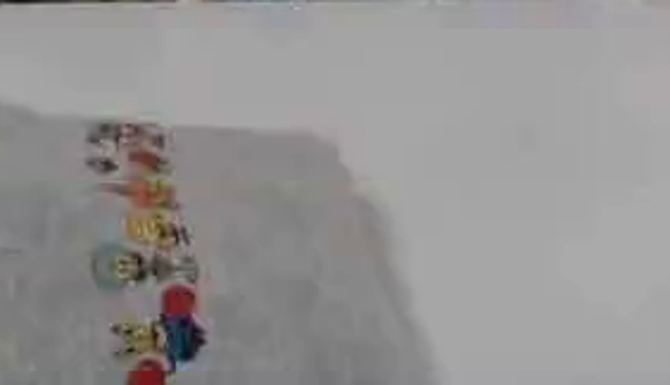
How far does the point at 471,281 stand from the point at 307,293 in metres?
0.083

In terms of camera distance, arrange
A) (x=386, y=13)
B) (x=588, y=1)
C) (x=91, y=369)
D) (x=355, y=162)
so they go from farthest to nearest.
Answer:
(x=588, y=1) → (x=386, y=13) → (x=355, y=162) → (x=91, y=369)

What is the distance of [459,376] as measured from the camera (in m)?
0.272

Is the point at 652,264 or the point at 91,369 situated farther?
the point at 652,264

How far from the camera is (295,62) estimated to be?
0.491 meters

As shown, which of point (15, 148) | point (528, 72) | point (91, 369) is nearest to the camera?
point (91, 369)

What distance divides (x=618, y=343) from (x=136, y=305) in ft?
0.571

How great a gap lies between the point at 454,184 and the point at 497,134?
0.064 metres

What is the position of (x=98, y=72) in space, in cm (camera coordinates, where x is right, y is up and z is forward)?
(-13.7, 7.0, 45.0)

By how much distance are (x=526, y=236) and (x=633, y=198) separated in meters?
0.071

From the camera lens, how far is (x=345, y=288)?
273 millimetres

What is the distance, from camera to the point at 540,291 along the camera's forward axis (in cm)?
32.2

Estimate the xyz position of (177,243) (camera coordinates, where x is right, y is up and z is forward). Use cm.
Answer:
(-5.4, -1.7, 26.5)

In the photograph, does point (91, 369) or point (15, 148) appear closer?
point (91, 369)

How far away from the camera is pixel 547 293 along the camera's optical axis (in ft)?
1.053

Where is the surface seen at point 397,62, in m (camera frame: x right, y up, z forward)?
(0.035, 0.077, 0.507)

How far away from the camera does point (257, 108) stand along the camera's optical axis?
433mm

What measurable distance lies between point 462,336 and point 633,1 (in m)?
0.457

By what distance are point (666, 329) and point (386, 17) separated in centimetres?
32.9

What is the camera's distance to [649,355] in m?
0.297

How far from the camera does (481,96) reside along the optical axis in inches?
18.92

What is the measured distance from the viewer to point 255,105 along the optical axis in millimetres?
435

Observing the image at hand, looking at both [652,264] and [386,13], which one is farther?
[386,13]
